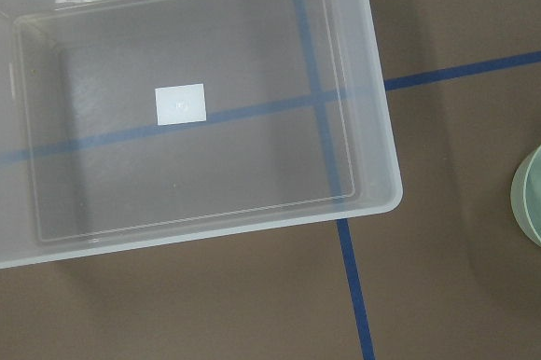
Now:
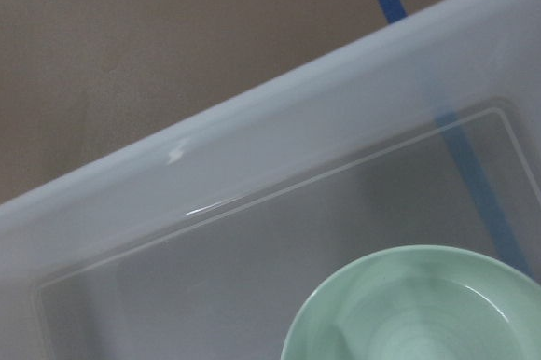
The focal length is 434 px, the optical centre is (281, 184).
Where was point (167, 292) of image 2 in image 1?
[113, 37]
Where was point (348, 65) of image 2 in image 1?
out of view
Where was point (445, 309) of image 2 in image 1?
[270, 67]
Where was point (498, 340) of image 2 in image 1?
[291, 84]
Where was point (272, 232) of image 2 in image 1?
[187, 14]
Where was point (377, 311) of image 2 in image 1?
[235, 64]
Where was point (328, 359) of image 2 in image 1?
[204, 85]
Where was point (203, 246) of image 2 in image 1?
[142, 15]
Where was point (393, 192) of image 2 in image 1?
[257, 5]
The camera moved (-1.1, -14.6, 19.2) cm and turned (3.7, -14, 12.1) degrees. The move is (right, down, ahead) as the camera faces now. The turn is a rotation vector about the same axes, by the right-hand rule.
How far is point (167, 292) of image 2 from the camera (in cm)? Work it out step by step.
Match in image 1: (113, 37)
Lens distortion: small
Without the rotation = (113, 37) rotated by (-3.7, 14, -12.1) degrees = (206, 101)
Parallax in y = 101 - 292 = -191 px
Pixels from centre = 101 - 184 = -83 px
Depth = (focal length × move down - pixels from centre × move ahead) / parallax = (434 × (-14.6) - (-83) × 19.2) / (-191) = (-6336.4 - (-1593.6)) / (-191) = -4742.8 / (-191) = 24.8 cm
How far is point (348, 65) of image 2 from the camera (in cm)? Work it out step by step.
Match in image 1: out of view, so can't triangulate
Estimated depth ≈ 13.2 cm
